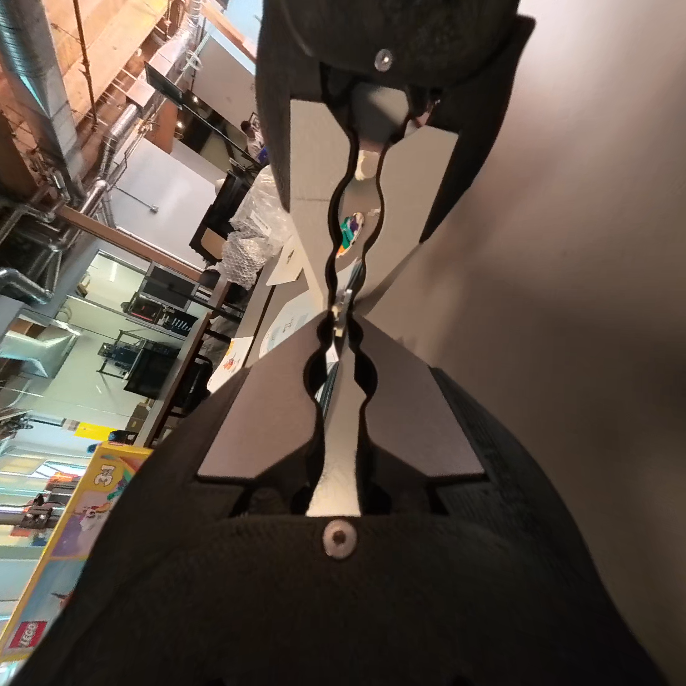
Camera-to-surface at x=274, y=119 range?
The surface at x=274, y=119 sits about 0.11 m away.
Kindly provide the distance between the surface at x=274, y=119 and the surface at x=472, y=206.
Straight line: 0.15 m.
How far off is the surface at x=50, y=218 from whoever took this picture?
Its depth is about 3.71 m.
